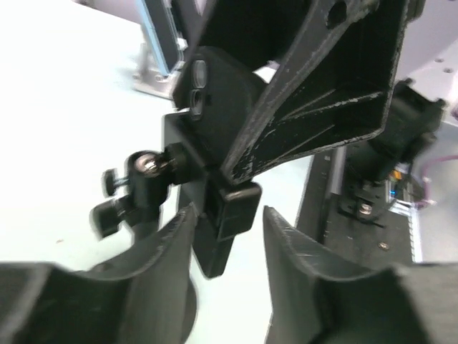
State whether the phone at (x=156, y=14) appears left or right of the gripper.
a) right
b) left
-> b
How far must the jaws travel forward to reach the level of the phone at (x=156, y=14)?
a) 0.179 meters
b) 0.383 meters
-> b
